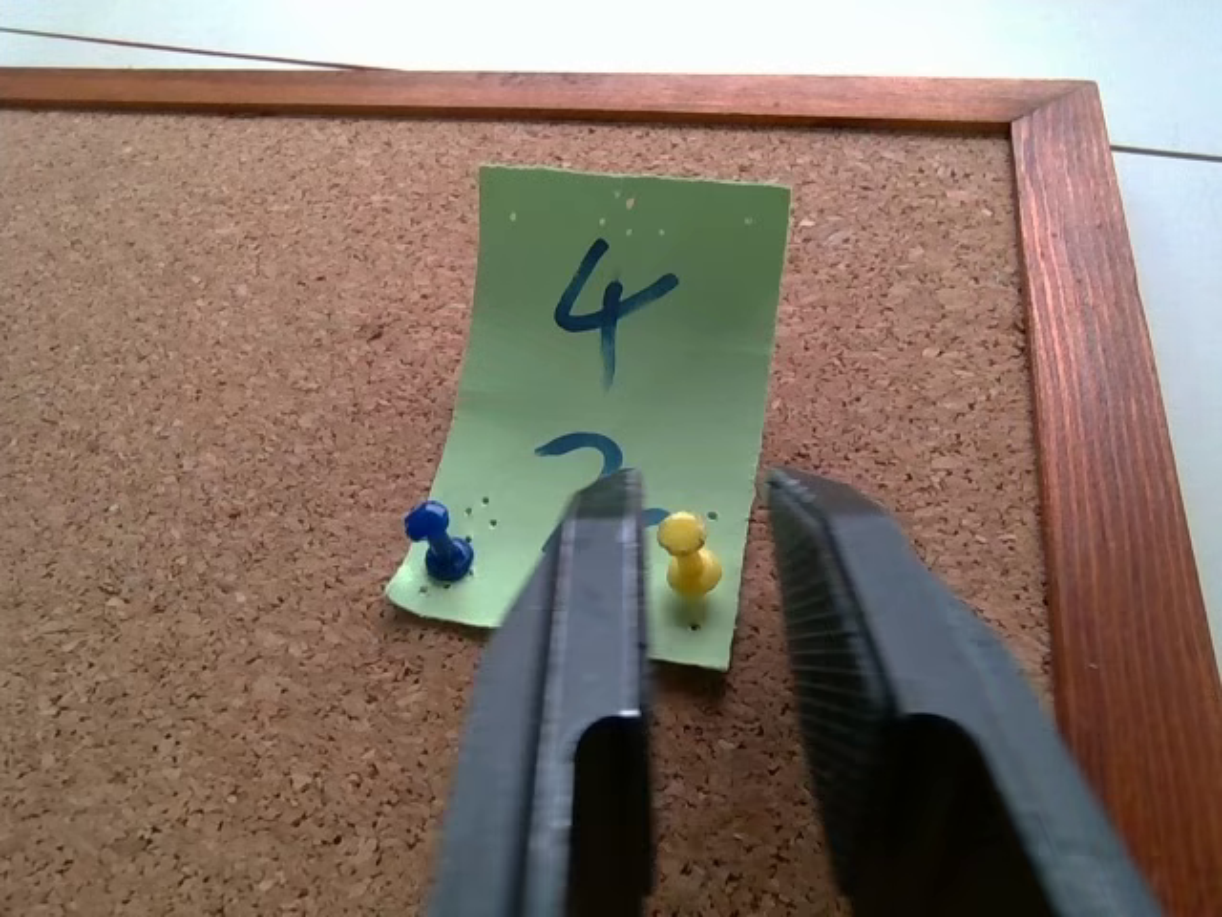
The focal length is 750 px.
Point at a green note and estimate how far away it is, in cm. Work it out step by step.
Position in the image: (608, 413)
Edge pixels: (456, 385), (762, 430)
Span in the image = √((762 − 456)² + (430 − 385)²) = 309 px
Actual span ≈ 5.3 cm
Depth = focal length × actual span / span in the image = 750 × 5.3 / 309 = 12.9 cm
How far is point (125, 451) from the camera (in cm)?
13.7
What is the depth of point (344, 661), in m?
0.108
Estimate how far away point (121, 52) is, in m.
0.237
